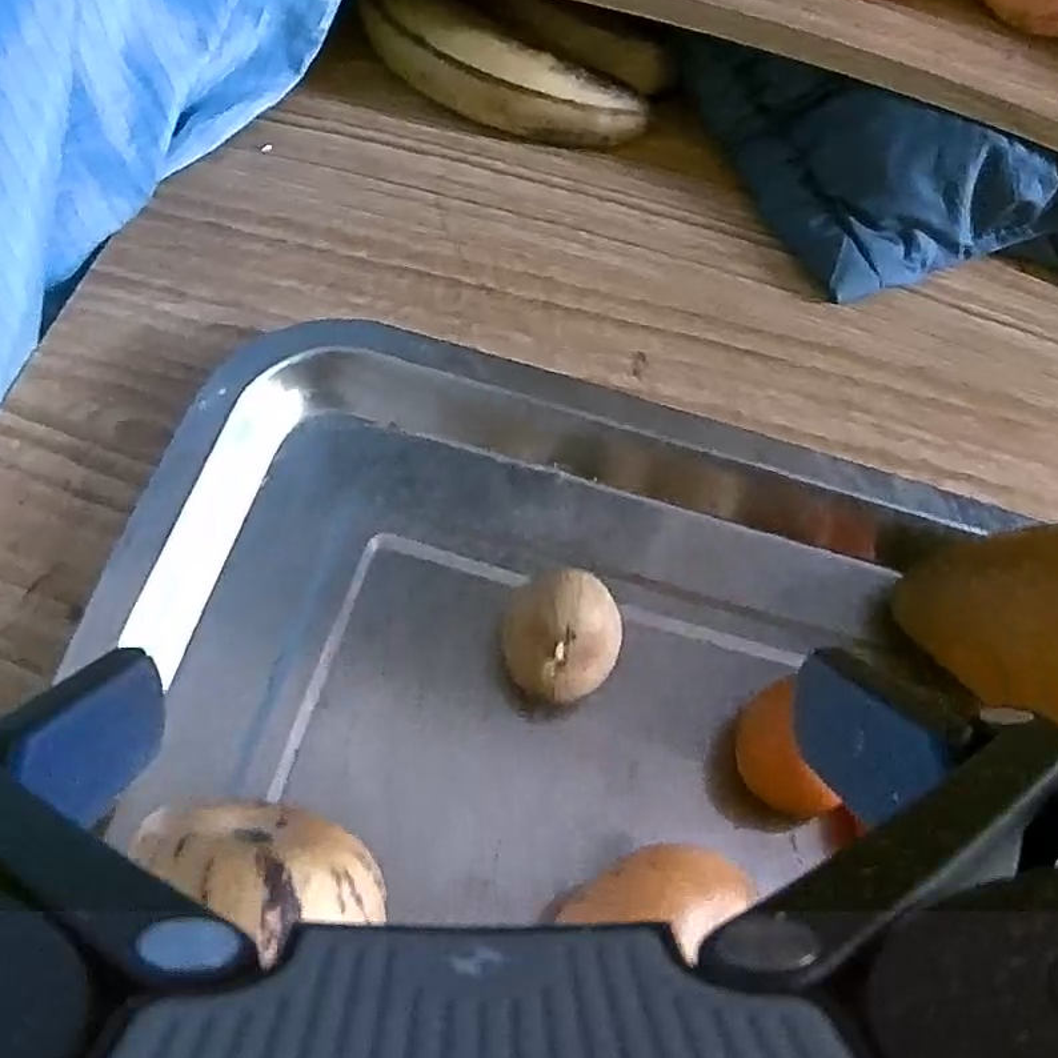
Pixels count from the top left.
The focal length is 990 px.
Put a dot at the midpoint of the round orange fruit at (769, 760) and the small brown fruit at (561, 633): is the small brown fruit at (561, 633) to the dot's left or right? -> left
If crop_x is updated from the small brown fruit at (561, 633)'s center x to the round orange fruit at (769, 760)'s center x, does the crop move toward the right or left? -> right
